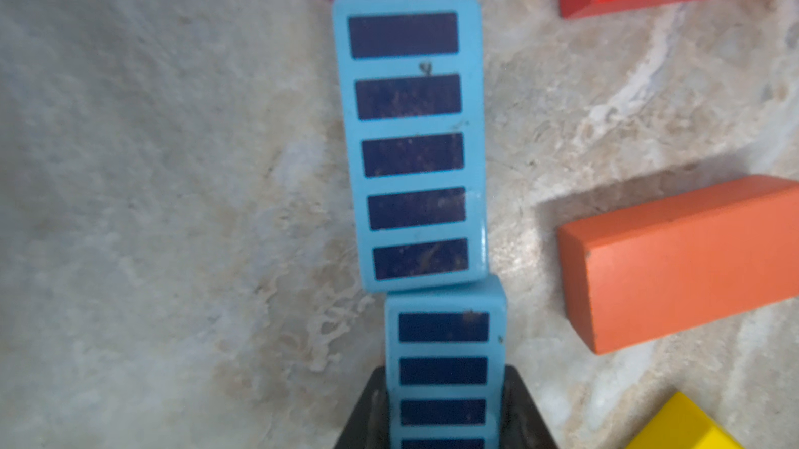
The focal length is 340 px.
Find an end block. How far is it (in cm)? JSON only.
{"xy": [444, 394], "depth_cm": 8.2}
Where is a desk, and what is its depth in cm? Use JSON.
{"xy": [124, 140], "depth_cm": 7.8}
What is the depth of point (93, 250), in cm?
8.2
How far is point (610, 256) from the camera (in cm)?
8.2
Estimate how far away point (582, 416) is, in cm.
10.9
